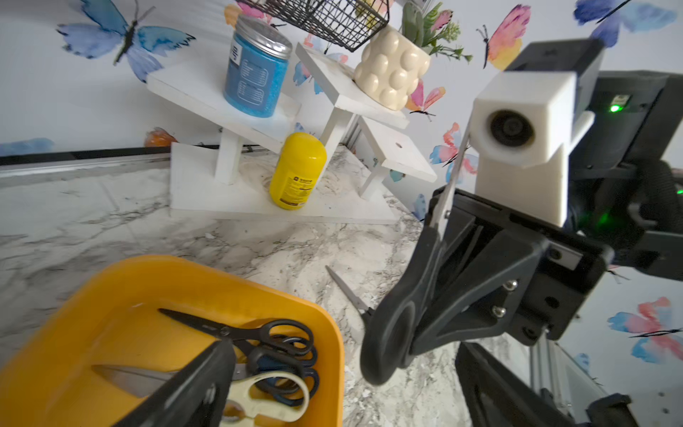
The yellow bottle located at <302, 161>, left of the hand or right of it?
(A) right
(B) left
(B) left
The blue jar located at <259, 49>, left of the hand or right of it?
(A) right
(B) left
(B) left
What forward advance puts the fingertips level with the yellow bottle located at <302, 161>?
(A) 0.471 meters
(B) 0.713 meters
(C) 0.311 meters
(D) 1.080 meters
(C) 0.311 meters
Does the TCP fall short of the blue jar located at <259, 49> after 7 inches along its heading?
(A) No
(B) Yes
(B) Yes
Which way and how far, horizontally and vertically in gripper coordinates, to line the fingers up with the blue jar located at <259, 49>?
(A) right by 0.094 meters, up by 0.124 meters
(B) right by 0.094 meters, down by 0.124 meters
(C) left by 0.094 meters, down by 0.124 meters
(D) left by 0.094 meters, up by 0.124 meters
(D) left by 0.094 meters, up by 0.124 meters
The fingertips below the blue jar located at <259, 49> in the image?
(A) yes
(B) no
(A) yes
